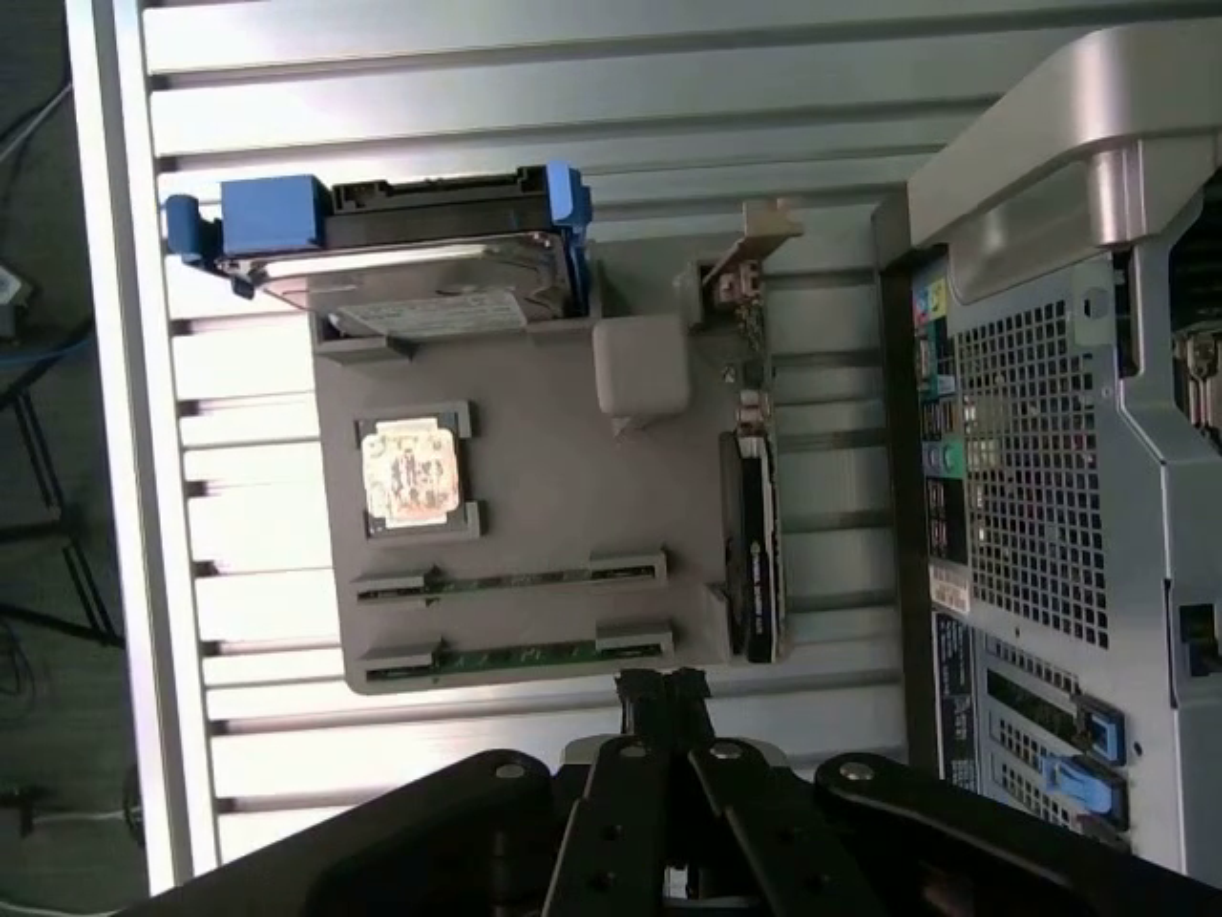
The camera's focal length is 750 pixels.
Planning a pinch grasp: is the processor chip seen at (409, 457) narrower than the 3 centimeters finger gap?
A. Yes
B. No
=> B. No
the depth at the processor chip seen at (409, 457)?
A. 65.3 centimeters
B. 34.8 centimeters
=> B. 34.8 centimeters
